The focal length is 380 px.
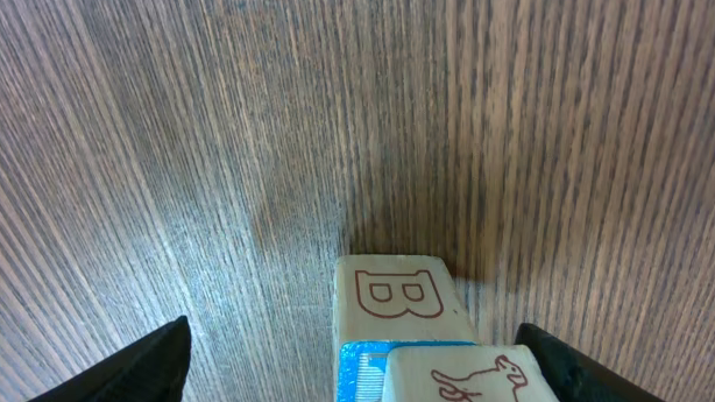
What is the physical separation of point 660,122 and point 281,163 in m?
0.087

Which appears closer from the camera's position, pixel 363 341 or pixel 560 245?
pixel 363 341

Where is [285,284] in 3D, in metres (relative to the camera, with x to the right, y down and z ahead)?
(-0.022, 0.025, 0.114)

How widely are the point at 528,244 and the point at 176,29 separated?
0.100 meters

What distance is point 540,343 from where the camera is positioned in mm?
82

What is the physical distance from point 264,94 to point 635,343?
125 millimetres

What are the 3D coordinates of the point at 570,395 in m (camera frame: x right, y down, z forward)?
(0.040, 0.037, 0.072)

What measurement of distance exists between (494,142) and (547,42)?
0.076ft

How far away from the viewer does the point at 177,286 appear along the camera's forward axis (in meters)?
0.118

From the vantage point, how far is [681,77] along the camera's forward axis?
79mm

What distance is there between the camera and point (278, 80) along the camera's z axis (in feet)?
0.286

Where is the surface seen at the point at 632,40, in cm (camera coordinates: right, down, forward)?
(5.6, -3.3, 7.7)

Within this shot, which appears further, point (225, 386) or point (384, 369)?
point (225, 386)

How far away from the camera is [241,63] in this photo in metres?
0.086

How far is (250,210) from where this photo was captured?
103mm

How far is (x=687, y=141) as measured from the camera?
0.277 feet

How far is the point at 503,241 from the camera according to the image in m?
0.100

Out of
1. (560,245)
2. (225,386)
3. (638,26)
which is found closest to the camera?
(638,26)

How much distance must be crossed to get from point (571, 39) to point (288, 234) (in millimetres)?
81

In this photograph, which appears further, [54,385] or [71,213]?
[54,385]

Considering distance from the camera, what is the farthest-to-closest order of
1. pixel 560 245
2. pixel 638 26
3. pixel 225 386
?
pixel 225 386 → pixel 560 245 → pixel 638 26

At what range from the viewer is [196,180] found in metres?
0.101

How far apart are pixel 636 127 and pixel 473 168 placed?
3.6cm
